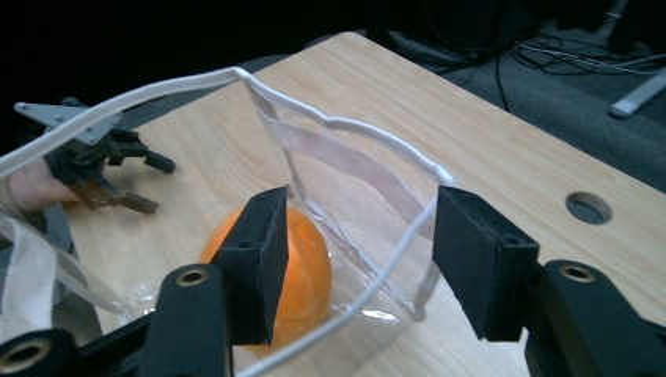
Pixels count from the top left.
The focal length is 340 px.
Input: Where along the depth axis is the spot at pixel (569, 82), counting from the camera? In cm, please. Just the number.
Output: 161.0
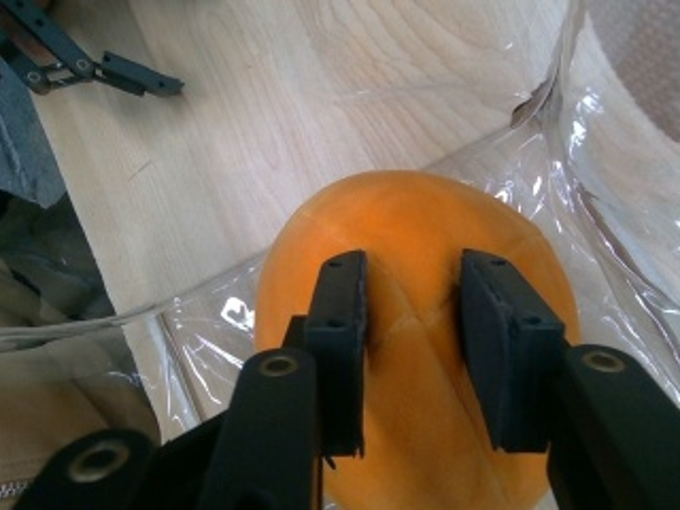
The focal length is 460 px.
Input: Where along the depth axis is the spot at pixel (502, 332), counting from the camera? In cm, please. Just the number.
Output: 7.5
